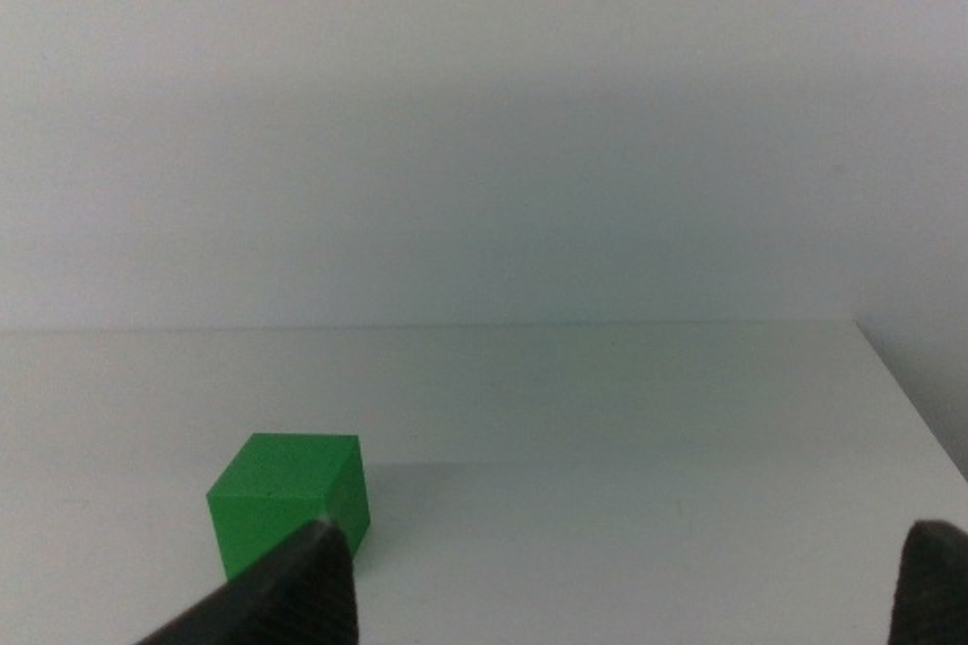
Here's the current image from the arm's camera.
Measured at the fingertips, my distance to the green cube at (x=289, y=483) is 11.6 inches.
